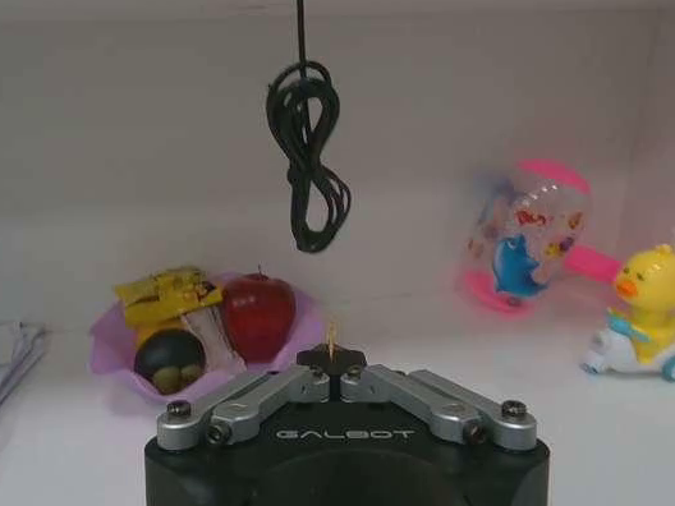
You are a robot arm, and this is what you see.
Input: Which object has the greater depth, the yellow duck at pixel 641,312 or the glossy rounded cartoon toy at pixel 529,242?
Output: glossy rounded cartoon toy
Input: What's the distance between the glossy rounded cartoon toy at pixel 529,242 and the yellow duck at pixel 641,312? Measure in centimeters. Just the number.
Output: 12.3
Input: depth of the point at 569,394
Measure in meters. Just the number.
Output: 0.459
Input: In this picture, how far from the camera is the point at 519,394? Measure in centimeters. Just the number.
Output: 46.1
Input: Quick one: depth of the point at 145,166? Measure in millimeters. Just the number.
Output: 513
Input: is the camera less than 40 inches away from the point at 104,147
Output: yes
